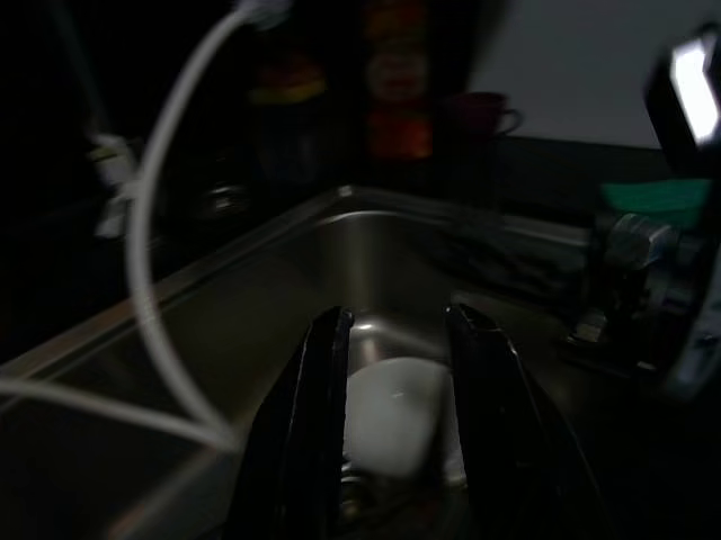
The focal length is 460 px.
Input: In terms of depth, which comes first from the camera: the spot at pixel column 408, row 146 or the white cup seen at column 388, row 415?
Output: the white cup seen at column 388, row 415
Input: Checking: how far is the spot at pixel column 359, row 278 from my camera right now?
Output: roughly 596 millimetres
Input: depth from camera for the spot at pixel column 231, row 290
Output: roughly 477 millimetres
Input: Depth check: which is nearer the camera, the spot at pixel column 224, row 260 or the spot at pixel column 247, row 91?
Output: the spot at pixel column 224, row 260
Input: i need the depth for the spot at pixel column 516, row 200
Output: roughly 504 millimetres
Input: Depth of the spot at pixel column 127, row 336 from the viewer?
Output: roughly 401 millimetres
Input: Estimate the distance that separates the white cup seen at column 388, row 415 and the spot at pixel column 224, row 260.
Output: roughly 241 millimetres
